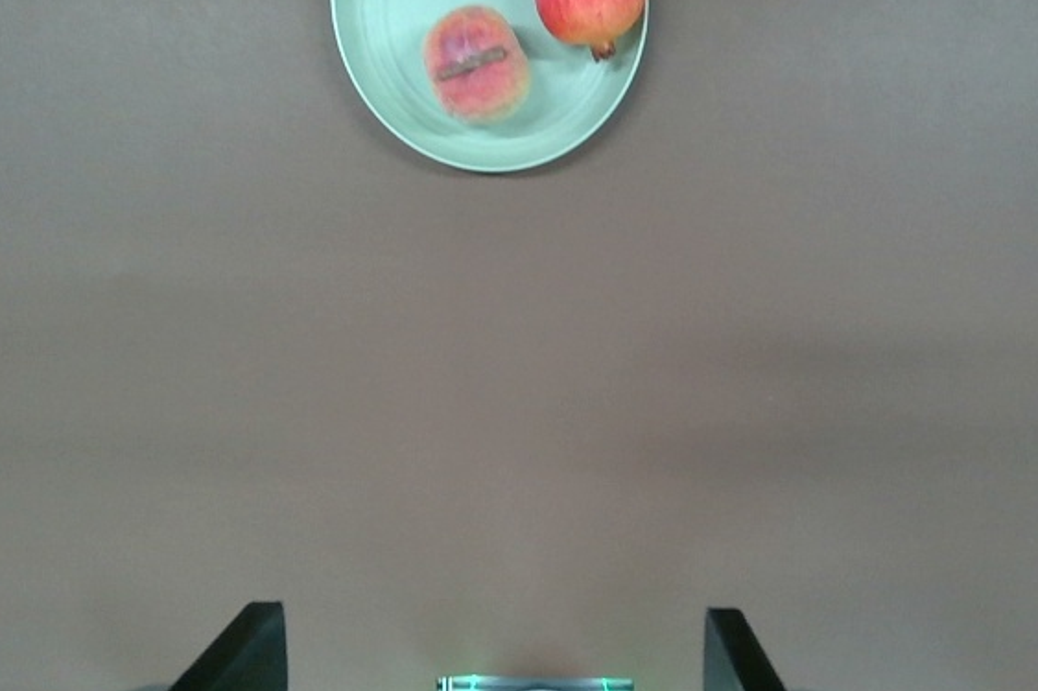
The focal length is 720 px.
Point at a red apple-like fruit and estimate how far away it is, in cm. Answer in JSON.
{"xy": [476, 61], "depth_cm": 47.5}
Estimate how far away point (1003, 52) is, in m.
0.542
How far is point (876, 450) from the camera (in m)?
0.641
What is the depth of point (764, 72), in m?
0.545
